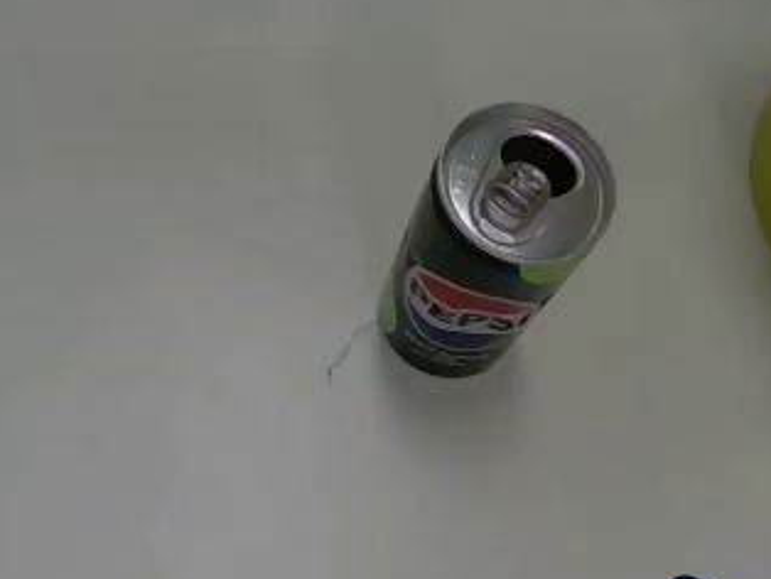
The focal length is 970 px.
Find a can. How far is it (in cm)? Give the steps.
Location: (507, 207)
Opposite edges: (419, 207), (564, 279)
Apparent span = √((564 − 419)² + (279 − 207)²) = 162 px
Actual span ≈ 4.6 cm
Distance from the camera = focal length × actual span / apparent span = 970 × 4.6 / 162 = 27.5 cm
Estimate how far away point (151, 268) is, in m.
0.356
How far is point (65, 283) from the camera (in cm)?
35.0
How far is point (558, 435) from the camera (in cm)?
35.2
